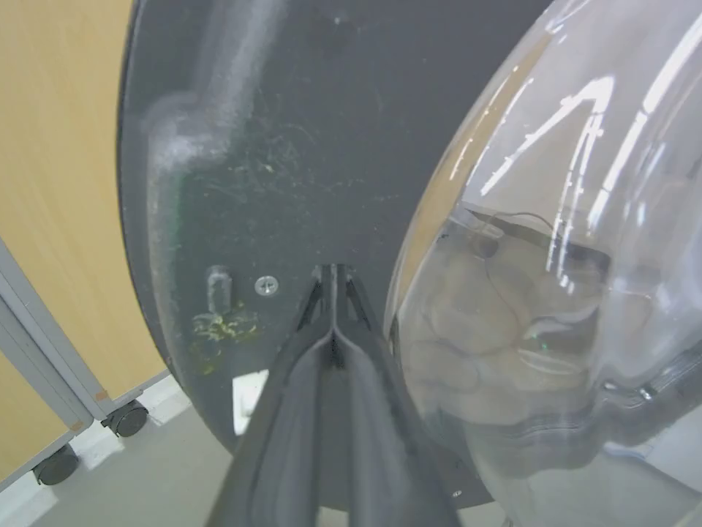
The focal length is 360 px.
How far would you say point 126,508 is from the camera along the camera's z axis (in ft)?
1.811

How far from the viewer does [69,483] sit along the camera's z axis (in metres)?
0.585

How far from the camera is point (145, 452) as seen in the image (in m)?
0.632

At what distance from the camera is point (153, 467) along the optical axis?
0.610 m

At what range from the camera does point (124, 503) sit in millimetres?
559

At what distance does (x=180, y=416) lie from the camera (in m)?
0.695

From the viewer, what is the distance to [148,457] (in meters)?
0.625

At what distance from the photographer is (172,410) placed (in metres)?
0.688
